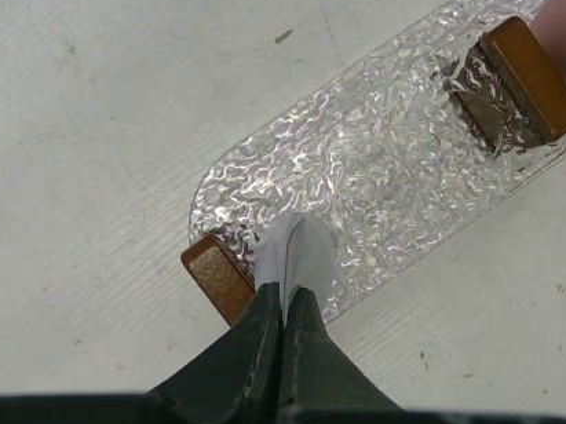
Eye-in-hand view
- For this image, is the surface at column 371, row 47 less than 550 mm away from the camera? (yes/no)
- Yes
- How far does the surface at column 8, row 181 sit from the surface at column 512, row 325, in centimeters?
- ~31.5 cm
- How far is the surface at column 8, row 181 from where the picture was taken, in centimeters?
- Roughly 32.4 cm from the viewpoint.
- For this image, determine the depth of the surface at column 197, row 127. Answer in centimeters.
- Roughly 32.5 cm from the viewpoint.
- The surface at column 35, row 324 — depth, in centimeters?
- That's 32.3 cm.
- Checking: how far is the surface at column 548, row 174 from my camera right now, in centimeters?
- The surface at column 548, row 174 sits about 32.7 cm away.
